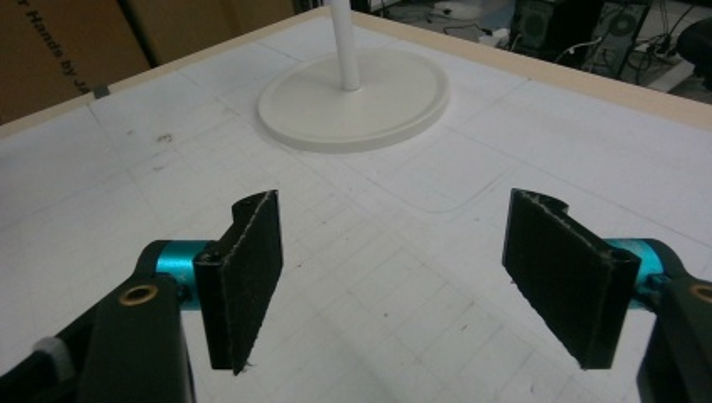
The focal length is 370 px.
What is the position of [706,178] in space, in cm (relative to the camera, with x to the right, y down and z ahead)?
(25.2, -1.6, 26.1)

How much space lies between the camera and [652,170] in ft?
0.90

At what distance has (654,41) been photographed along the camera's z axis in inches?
62.09

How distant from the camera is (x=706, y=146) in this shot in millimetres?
285

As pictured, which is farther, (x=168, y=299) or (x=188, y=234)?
(x=188, y=234)

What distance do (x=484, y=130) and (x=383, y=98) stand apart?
10.7 cm

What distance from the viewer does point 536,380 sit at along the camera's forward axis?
0.590 feet

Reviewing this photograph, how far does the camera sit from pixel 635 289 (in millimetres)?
72

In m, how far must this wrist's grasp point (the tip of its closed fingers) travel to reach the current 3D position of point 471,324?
0.12

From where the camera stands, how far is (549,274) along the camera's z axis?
0.09m

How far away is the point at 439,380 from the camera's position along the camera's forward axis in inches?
7.30

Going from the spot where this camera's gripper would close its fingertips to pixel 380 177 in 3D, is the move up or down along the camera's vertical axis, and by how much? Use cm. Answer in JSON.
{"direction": "up", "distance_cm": 2.6}

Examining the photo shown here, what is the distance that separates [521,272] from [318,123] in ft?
0.93

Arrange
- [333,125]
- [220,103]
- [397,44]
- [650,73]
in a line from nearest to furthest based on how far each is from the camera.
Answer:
[333,125] < [220,103] < [397,44] < [650,73]

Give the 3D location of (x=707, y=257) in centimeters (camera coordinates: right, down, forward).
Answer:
(21.0, 3.4, 21.7)

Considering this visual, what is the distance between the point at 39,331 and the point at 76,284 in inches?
1.39

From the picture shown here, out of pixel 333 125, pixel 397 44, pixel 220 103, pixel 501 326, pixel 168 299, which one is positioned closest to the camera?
pixel 168 299

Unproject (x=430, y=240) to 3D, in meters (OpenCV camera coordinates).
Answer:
(0.051, 0.027, 0.250)

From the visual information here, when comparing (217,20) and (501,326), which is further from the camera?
(217,20)

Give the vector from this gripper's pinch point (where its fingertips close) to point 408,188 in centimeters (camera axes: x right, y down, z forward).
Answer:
(3.4, -1.6, 17.8)

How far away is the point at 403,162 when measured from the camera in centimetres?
31.5

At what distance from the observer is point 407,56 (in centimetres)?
44.1

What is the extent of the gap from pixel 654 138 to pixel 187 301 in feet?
1.21

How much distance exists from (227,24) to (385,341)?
69.89 inches

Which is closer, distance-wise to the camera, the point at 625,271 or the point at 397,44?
the point at 625,271

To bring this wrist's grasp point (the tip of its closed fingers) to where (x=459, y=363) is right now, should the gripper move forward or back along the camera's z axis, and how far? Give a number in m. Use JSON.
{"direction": "forward", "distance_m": 0.078}

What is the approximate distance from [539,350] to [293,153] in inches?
9.88
